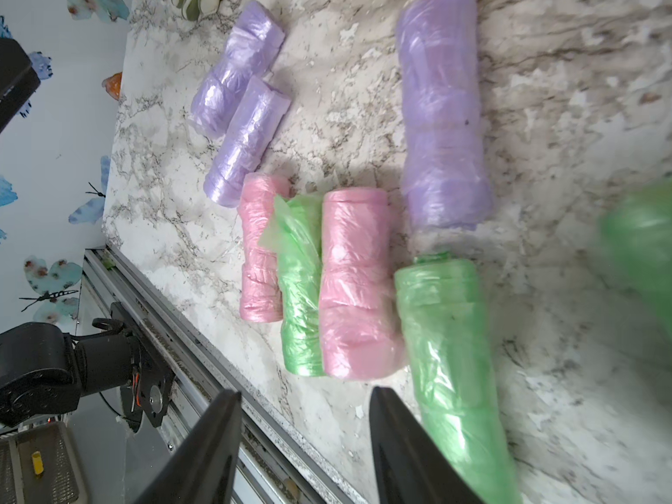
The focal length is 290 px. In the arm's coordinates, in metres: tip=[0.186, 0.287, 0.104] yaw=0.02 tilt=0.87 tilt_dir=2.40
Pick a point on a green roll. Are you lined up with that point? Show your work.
Green roll: at (452, 344)
Spot straight below the gripper: (396, 355)
Error right in the image ~ 0.030 m
Error up in the image ~ 0.012 m
Image right, in the arm's axes = (cos(yaw), sin(yaw)) = (cos(0.02), sin(0.02)) = (1.000, 0.020)
Image up, in the arm's axes = (-sin(yaw), cos(yaw)) = (-0.020, 1.000)
Move = error right * image right + error up * image up = 0.030 * (1.000, 0.020) + 0.012 * (-0.020, 1.000) = (0.030, 0.013) m
New position = tip + move = (0.186, 0.287) + (0.030, 0.013) = (0.216, 0.300) m
Distance to move = sqrt(0.030**2 + 0.013**2) = 0.033 m
Lined up (within 0.02 m)? 0.033 >= 0.02, so no
